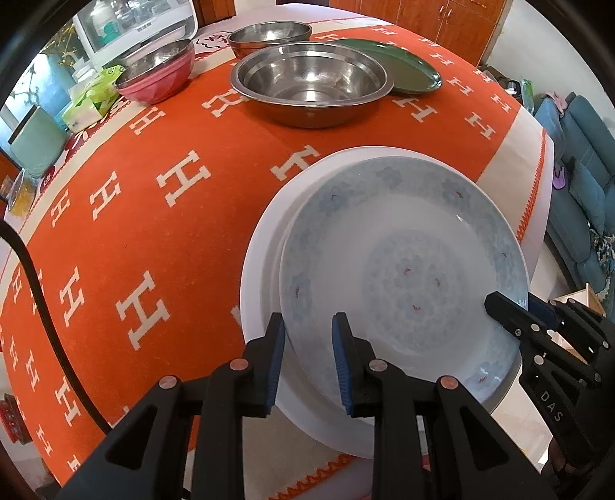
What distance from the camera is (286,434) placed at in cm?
12.6

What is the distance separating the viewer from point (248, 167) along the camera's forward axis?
187 millimetres

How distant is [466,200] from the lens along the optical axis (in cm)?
14.9

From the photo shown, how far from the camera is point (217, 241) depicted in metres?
0.166

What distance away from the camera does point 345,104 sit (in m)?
0.147

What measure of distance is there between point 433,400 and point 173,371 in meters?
0.161

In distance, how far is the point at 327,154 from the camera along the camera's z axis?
190 millimetres

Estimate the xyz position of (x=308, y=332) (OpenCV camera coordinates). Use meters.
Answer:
(0.001, 0.039, 0.126)

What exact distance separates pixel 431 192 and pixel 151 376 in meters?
0.256

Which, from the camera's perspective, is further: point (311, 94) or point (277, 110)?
point (311, 94)

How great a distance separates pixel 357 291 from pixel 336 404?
0.226ft

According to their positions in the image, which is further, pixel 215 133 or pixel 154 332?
pixel 215 133

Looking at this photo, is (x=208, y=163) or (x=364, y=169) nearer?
(x=364, y=169)

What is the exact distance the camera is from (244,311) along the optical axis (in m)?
0.137

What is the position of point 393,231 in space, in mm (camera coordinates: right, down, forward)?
(61, -21, 156)

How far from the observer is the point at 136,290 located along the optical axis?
15.4 cm

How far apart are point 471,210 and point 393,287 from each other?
0.300 ft

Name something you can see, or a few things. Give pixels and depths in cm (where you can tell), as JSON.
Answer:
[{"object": "pale blue flower-patterned plate", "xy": [404, 269], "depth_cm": 15.1}, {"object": "large steel bowl", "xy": [311, 80], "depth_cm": 21.6}, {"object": "black cable", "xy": [42, 307]}, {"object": "pink bowl", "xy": [157, 73]}, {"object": "green tissue box", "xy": [92, 100]}, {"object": "larger white plate", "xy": [261, 277], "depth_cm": 14.0}]
